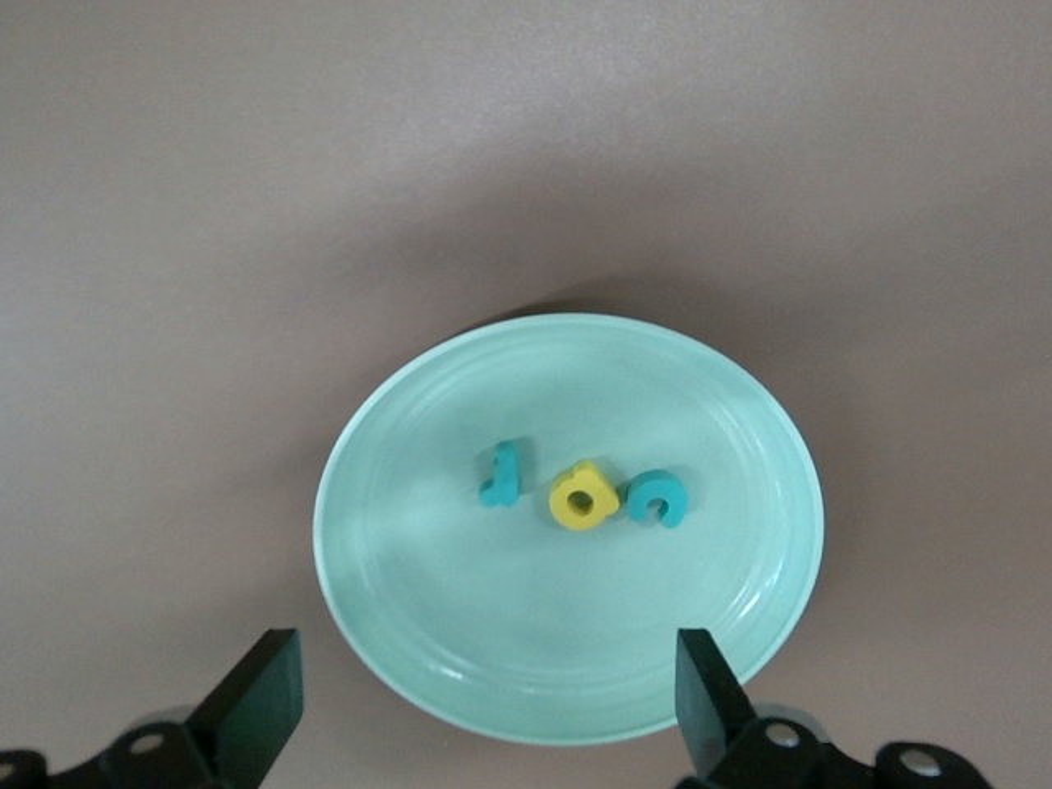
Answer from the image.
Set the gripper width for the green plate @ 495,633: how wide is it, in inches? 7.7 inches
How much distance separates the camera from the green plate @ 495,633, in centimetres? 27.9 centimetres
